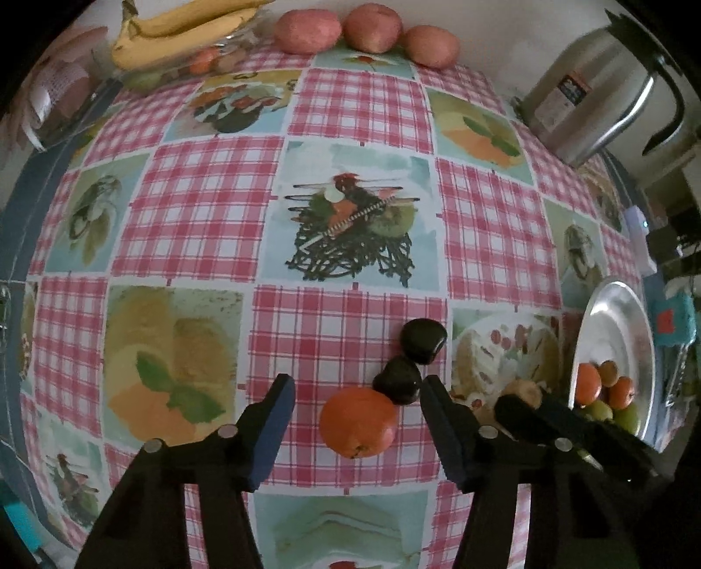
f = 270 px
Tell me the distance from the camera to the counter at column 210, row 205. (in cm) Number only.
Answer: 15.8
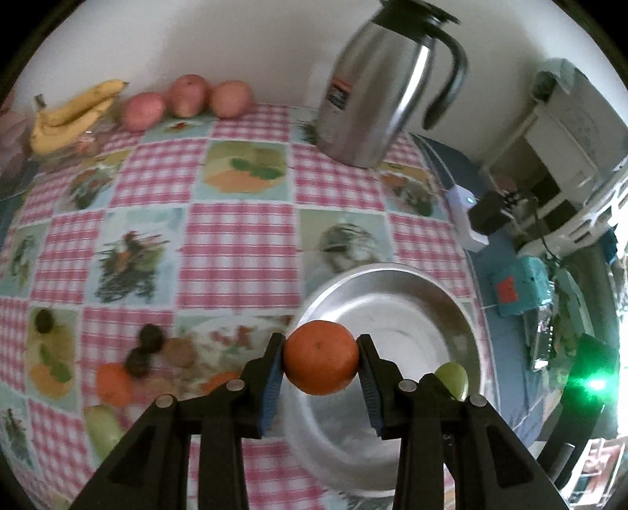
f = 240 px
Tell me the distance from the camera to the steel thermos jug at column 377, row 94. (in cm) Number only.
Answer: 22.6
